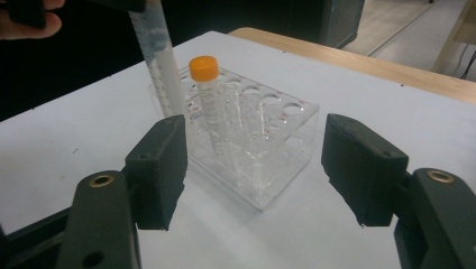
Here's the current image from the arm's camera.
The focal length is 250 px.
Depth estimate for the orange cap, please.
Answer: ~17.3 cm
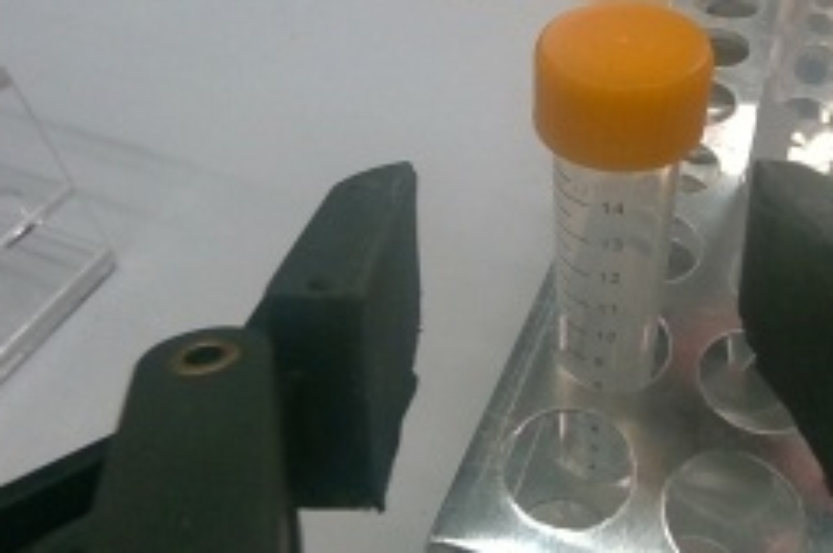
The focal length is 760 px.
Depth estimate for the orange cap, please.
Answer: ~8.5 cm
